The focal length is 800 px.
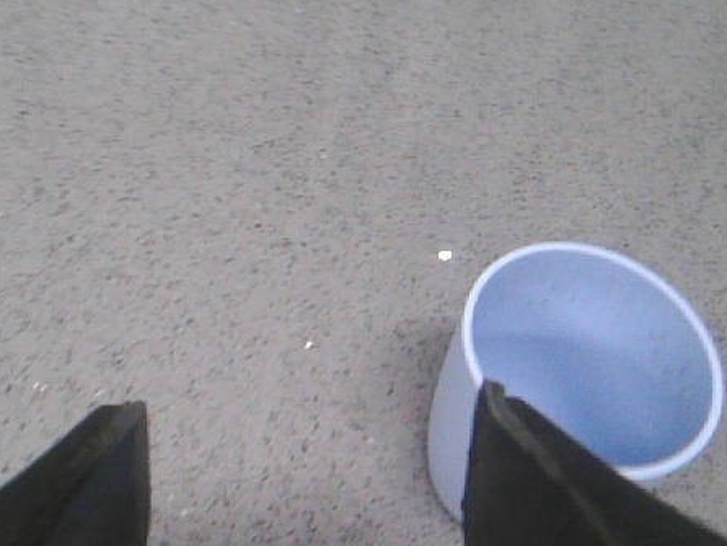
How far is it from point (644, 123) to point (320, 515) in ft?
0.963

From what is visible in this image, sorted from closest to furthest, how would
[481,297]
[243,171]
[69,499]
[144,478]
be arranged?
[69,499]
[144,478]
[481,297]
[243,171]

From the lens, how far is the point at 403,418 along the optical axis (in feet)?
1.113

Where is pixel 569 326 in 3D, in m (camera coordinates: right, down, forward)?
(0.075, 0.020, 0.299)

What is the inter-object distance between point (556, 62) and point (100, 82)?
264mm

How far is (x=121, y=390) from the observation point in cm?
32.6

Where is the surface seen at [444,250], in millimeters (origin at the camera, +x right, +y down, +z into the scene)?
(39, -11, 393)

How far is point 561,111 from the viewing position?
46.0 cm

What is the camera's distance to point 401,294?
0.374 metres

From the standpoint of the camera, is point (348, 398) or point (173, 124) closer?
point (348, 398)

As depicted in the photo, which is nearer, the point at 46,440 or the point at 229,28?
the point at 46,440

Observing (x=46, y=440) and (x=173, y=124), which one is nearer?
(x=46, y=440)

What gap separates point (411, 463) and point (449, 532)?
0.030 metres

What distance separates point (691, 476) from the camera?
345mm

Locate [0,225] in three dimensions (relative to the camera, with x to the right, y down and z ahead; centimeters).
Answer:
(-16.8, -2.2, 36.1)

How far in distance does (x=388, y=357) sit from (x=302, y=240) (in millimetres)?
73

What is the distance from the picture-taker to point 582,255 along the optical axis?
0.269 m

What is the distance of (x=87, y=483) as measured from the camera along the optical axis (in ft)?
0.293

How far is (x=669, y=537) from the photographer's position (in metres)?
0.081

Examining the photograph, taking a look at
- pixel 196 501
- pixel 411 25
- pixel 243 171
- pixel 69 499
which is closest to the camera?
pixel 69 499

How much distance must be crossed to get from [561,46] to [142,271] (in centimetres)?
29.1

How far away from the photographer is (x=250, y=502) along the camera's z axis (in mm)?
309

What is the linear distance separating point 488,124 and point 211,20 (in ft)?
0.561
